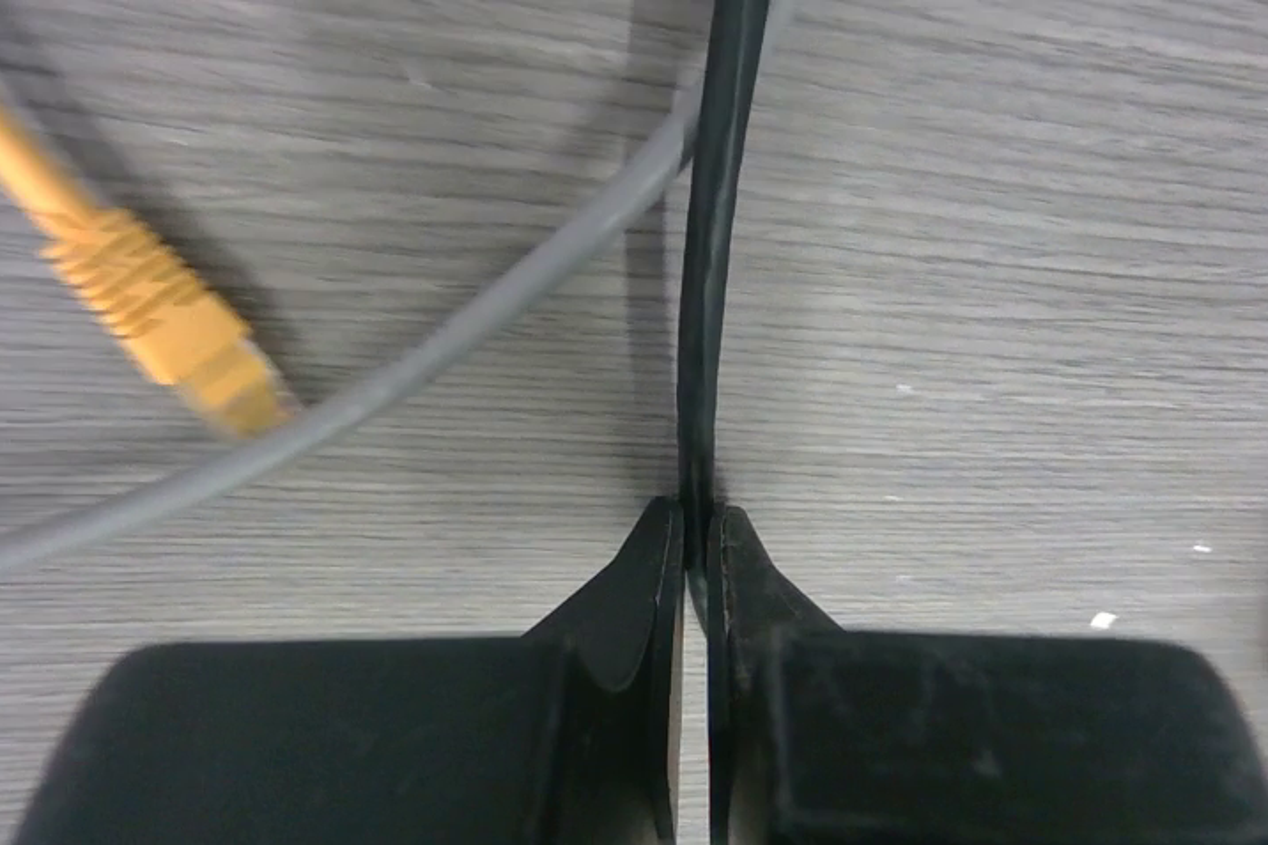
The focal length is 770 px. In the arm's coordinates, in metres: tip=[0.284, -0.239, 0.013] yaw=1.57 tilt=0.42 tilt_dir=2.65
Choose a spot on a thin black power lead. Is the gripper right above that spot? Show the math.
Thin black power lead: pixel (734, 78)
Going straight down, the gripper lands at: (685, 513)
Gap right in the image ≈ 0.006 m
Gap up in the image ≈ 0.079 m
Image right, in the arm's axes = (cos(yaw), sin(yaw)) = (cos(1.57), sin(1.57)) = (0.001, 1.000)
Image up, in the arm's axes = (-sin(yaw), cos(yaw)) = (-1.000, 0.001)
Move = gap right * image right + gap up * image up = 0.006 * (0.001, 1.000) + 0.079 * (-1.000, 0.001) = (-0.079, 0.006) m
Goal = tip + move = (0.284, -0.239) + (-0.079, 0.006) = (0.205, -0.233) m
Distance to move = sqrt((-0.079)^2 + 0.006^2) = 0.079 m
Lined up (within 0.02 m)? 0.079 >= 0.02, so no
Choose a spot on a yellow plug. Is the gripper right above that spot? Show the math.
Yellow plug: pixel (181, 332)
Going straight down, the gripper lands at: (685, 513)
Gap right in the image ≈ -0.074 m
Gap up in the image ≈ 0.048 m
Image right, in the arm's axes = (cos(yaw), sin(yaw)) = (cos(1.57), sin(1.57)) = (0.001, 1.000)
Image up, in the arm's axes = (-sin(yaw), cos(yaw)) = (-1.000, 0.001)
Move = gap right * image right + gap up * image up = -0.074 * (0.001, 1.000) + 0.048 * (-1.000, 0.001) = (-0.048, -0.074) m
Goal = tip + move = (0.284, -0.239) + (-0.048, -0.074) = (0.236, -0.313) m
Distance to move = sqrt((-0.048)^2 + (-0.074)^2) = 0.088 m
Lined up (within 0.02 m)? 0.088 >= 0.02, so no
